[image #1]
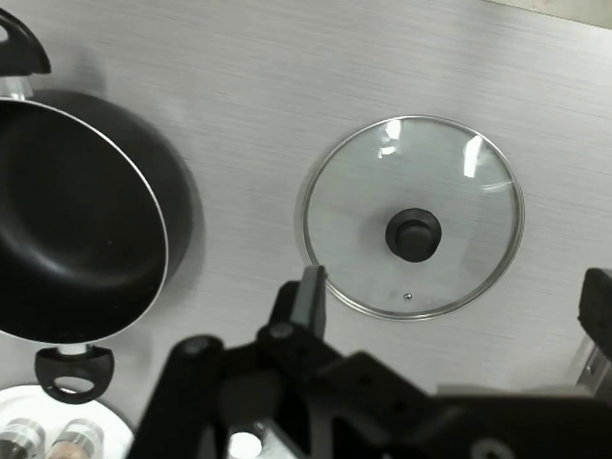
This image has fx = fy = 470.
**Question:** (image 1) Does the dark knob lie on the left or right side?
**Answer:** right

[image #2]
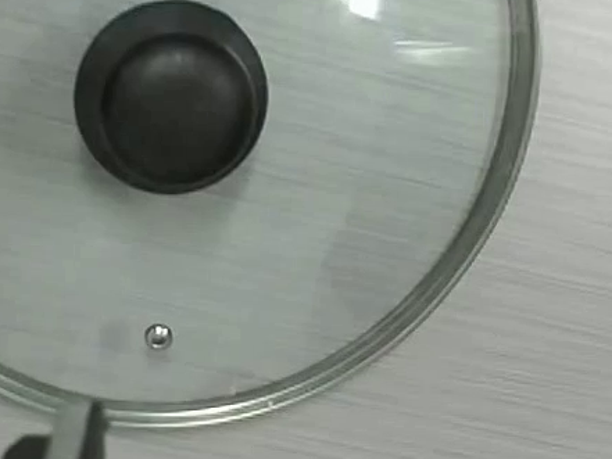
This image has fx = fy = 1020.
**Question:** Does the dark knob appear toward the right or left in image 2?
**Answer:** left

